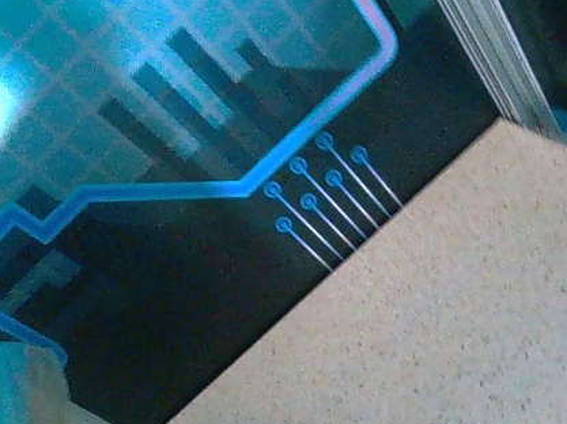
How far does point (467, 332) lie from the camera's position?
1.431 ft

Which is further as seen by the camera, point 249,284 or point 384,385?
point 249,284

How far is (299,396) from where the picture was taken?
1.705 ft

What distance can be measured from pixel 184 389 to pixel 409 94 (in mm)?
424

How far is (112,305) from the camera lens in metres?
0.568

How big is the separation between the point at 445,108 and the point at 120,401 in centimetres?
49.4

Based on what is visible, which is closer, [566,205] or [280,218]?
[566,205]

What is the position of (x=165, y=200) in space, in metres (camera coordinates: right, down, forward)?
(-0.115, -0.010, 0.538)

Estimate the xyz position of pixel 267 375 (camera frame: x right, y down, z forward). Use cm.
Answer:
(-1.8, 18.0, 57.3)

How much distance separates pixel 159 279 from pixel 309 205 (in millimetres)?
176

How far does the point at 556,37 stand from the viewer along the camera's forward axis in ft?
1.509

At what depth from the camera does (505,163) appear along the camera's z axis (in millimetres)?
539

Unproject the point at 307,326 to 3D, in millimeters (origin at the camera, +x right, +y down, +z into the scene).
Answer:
(28, 127, 581)

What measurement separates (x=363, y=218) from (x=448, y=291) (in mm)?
152

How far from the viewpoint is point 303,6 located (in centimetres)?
49.6

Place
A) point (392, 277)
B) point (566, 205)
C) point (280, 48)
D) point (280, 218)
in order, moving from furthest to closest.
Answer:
point (280, 218) > point (392, 277) > point (280, 48) > point (566, 205)

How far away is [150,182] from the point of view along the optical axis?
1.733 feet

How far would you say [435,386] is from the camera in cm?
42.2

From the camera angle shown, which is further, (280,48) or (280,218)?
(280,218)

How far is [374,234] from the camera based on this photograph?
0.608 meters

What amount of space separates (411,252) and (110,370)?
0.356 meters

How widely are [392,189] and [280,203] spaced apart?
12.8 centimetres

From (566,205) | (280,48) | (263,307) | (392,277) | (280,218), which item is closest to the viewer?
(566,205)
